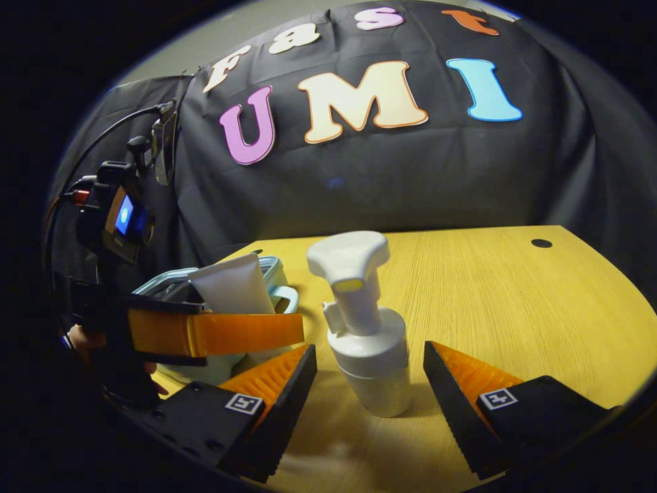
Depth-wise, which is further back, the pump bottle near 369,342 or point 431,256? Reply in plain English. -> Ranking the pump bottle near 369,342 and point 431,256 by depth, the farther comes out as point 431,256.
What is the direct line distance between point 380,415 and the pump bottle near 369,342? Round it. Reply in plain English. -> The 3D distance between point 380,415 and the pump bottle near 369,342 comes to 13 centimeters.
Tell me the distance from the viewpoint to point 474,153. Round it. Reply in plain English. -> From where the picture was taken, point 474,153 is about 43 centimeters away.
At what distance from the camera does point 308,137 appear? Round it. Reply in plain English. -> Point 308,137 appears at a camera distance of 61 centimeters.
